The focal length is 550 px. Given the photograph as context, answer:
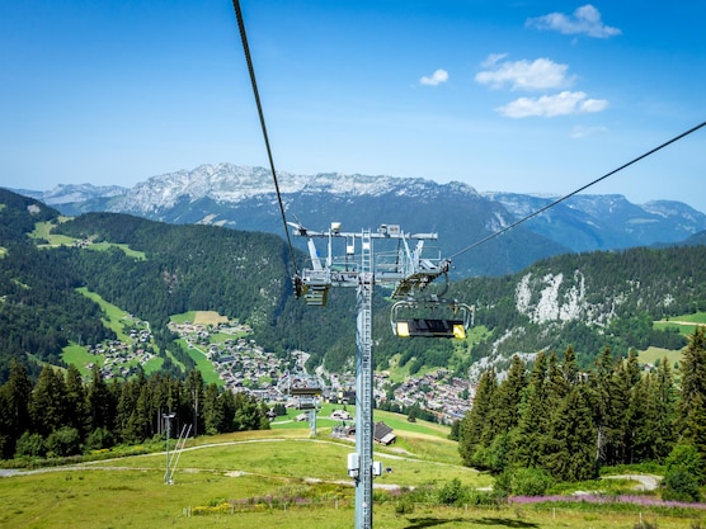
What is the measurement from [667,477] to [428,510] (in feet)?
79.4

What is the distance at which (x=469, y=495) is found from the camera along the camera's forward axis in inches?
1770

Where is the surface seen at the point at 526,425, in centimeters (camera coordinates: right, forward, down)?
(2062, 6423, 1917)

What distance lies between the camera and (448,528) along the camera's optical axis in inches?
1330

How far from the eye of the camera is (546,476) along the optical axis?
189 ft

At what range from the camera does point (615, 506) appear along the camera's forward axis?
41.1m

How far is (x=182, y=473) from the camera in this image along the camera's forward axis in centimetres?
6561

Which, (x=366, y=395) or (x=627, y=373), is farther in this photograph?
(x=627, y=373)

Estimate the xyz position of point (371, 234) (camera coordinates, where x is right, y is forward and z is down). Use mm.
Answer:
(809, 23581, -1314)

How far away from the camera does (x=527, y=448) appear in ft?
209

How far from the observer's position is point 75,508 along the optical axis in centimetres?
4836

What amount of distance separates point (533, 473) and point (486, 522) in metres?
22.5

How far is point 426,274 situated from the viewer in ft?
73.8

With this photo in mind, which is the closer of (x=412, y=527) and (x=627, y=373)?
(x=412, y=527)

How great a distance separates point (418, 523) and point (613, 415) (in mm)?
44724

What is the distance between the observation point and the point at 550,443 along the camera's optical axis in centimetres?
5976

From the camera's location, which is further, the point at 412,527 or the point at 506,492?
the point at 506,492

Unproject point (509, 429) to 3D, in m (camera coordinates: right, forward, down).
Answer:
(21.23, 73.15, 22.33)

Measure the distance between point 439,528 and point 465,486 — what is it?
83.9ft

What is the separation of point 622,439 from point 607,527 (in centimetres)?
4099

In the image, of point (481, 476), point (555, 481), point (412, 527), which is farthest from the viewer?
point (481, 476)

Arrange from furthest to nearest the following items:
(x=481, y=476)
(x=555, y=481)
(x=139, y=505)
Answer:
(x=481, y=476), (x=555, y=481), (x=139, y=505)

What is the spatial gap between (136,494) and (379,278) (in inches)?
1714
